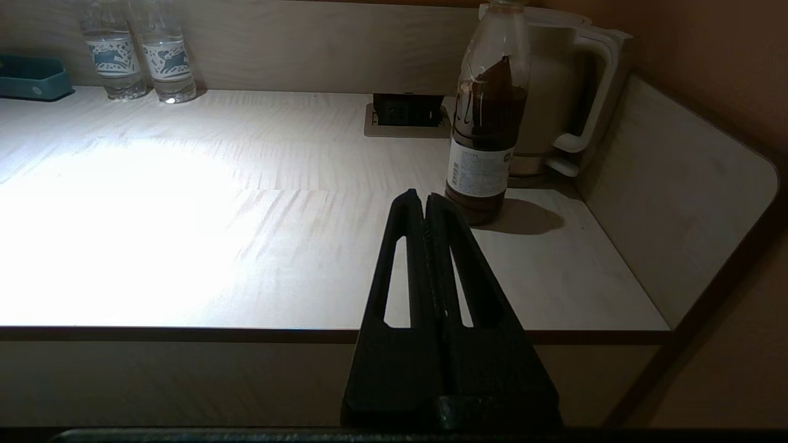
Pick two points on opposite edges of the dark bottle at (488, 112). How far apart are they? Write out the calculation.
Physical size ≈ 6.0 cm
Endpoints: (456, 106), (520, 118)
Size in pixels = sqrt((520 - 456)^2 + (118 - 106)^2) = 65 px
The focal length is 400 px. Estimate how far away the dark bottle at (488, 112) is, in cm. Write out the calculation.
Depth = focal length * physical size / size in pixels = 400 * 6.0 / 65 = 36.9 cm
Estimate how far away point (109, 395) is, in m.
0.37
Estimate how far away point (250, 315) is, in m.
0.33
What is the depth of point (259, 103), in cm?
67.4
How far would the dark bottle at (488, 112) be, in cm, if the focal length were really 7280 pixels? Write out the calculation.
Depth = focal length * physical size / size in pixels = 7280 * 6.0 / 65 = 672.0 cm
